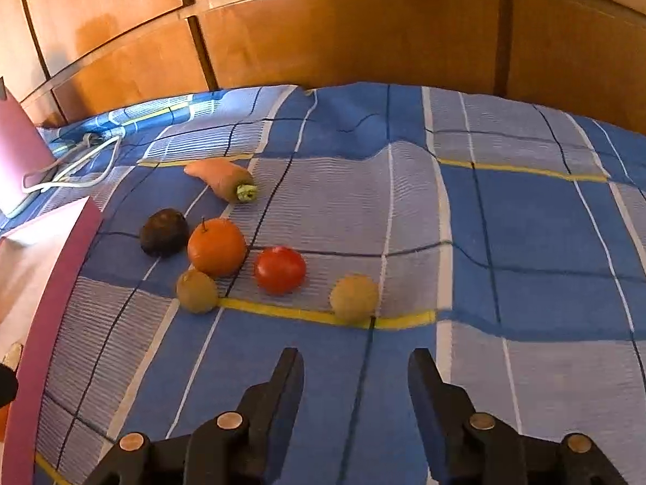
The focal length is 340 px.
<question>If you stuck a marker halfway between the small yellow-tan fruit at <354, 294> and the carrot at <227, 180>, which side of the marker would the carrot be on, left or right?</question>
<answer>left</answer>
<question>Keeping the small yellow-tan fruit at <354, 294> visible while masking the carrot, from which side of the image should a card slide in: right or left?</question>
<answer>left</answer>
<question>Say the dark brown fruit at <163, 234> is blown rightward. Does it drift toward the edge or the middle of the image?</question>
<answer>the middle</answer>
